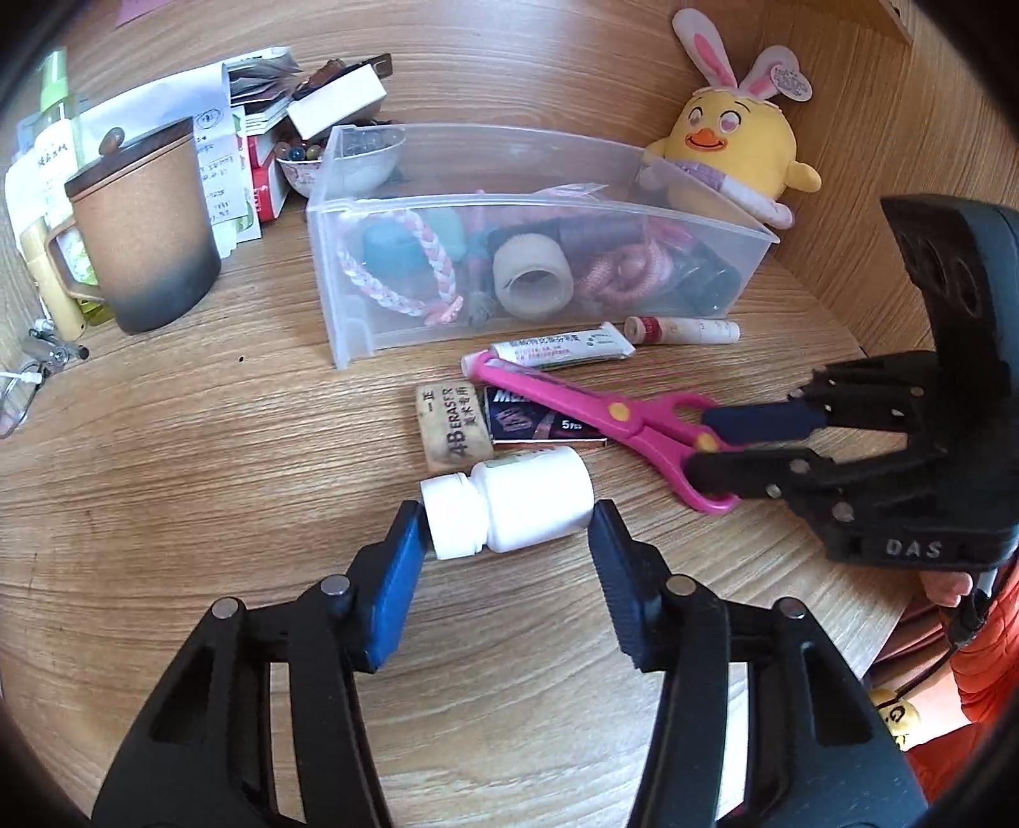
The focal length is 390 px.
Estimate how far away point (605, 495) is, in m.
0.144
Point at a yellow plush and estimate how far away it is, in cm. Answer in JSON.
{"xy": [733, 141], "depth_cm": 26.0}
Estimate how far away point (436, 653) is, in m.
0.100
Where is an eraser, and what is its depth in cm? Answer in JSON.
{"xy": [453, 427], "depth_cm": 14.0}
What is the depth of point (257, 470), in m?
0.127
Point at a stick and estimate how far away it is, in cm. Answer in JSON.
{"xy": [682, 330], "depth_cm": 20.2}
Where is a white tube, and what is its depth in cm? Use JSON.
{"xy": [561, 348], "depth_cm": 17.4}
